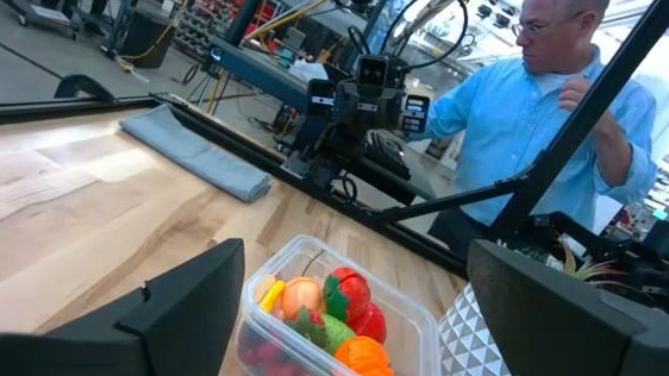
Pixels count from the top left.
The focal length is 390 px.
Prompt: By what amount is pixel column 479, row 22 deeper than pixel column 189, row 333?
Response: Roughly 4.32 m

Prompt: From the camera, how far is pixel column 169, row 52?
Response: Roughly 3.95 m

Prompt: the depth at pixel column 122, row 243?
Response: Roughly 0.36 m

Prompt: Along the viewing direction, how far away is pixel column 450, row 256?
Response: Roughly 0.80 m

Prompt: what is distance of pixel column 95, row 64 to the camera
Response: Roughly 2.81 m

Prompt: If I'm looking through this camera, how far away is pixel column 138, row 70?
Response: Roughly 3.19 m

